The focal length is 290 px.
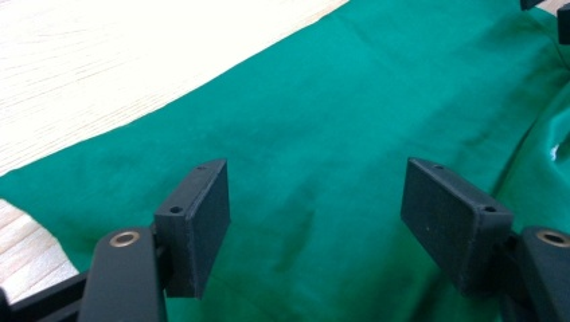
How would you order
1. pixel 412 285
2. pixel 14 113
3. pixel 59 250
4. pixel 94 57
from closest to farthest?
pixel 412 285, pixel 59 250, pixel 14 113, pixel 94 57

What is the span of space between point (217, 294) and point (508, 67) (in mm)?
227

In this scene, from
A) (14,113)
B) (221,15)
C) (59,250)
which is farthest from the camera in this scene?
(221,15)

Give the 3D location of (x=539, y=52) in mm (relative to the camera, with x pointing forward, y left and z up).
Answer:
(201, -177, 75)

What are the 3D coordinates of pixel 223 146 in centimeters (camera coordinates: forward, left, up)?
(12.3, 2.6, 0.6)

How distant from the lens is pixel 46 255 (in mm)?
121

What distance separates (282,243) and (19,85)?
0.552 ft

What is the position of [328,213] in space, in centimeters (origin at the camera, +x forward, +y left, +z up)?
(13.5, -2.0, -2.5)

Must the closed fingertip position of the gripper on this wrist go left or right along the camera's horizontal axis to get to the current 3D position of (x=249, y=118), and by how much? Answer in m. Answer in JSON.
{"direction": "left", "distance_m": 0.027}

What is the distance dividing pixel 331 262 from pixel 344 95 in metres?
0.093

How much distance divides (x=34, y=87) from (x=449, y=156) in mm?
229

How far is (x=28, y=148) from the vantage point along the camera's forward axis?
14.2 cm

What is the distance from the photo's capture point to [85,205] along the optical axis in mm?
90

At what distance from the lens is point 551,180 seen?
126 millimetres

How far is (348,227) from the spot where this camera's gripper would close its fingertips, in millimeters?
36

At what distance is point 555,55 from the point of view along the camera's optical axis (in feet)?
0.659

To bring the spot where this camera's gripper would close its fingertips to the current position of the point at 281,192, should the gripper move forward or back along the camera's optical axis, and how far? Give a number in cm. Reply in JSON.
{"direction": "forward", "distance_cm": 2.2}

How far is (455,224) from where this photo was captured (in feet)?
0.246

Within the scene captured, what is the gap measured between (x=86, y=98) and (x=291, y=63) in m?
0.115

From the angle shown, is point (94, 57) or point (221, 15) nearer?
point (94, 57)

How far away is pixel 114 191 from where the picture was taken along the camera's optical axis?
9.4cm

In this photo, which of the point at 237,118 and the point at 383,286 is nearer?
the point at 383,286

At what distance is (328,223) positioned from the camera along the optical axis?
13.3cm

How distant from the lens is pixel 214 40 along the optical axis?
189 mm

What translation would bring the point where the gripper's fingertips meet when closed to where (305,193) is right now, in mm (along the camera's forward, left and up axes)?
(24, 0, -8)

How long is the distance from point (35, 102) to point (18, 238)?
74 millimetres
